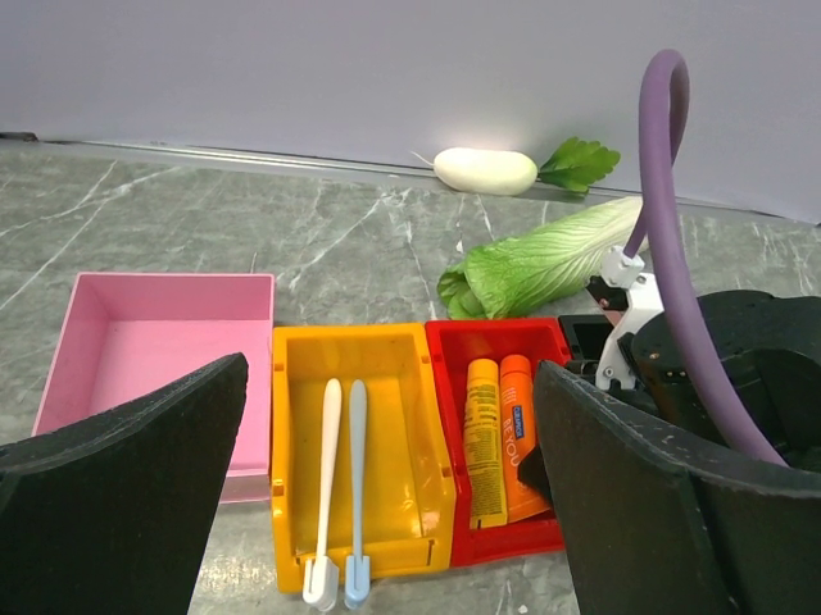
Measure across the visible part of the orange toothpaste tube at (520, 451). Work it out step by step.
Physical size ≈ 13.9 cm
Endpoints: (510, 355), (528, 517)
Apparent size = √((528 − 510)² + (517 − 355)²) = 163 px
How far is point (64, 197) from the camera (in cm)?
51.5
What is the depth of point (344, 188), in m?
0.591
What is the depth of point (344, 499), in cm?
38.5
